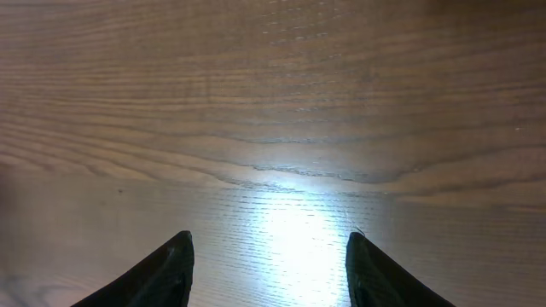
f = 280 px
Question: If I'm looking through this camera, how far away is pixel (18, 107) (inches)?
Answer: 13.9 in

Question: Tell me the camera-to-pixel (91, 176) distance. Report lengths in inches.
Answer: 13.4 in

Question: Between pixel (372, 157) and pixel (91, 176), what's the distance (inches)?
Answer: 12.9 in

